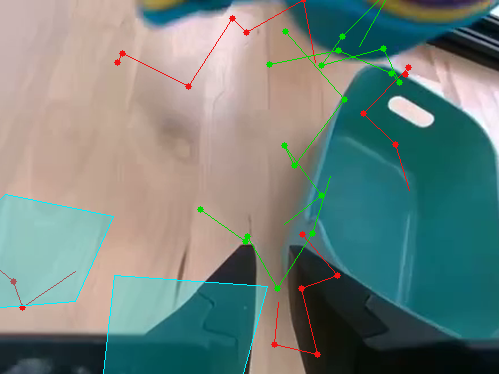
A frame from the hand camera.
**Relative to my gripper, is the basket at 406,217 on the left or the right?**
Right

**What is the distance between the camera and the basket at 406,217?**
0.257 m

